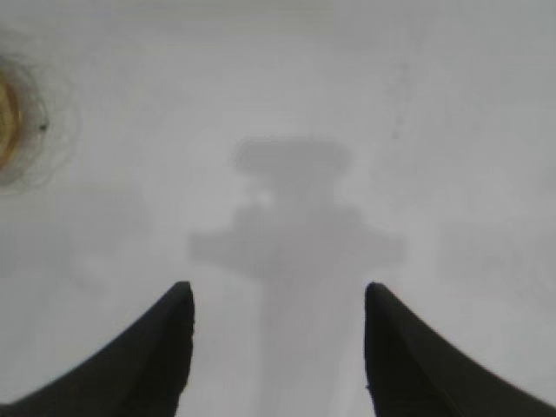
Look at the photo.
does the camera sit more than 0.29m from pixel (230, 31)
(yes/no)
yes
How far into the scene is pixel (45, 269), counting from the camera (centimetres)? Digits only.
36.8
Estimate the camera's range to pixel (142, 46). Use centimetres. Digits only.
36.2
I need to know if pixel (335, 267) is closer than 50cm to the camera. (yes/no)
yes
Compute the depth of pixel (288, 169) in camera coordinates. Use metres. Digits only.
0.358
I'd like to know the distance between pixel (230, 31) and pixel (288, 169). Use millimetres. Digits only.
120
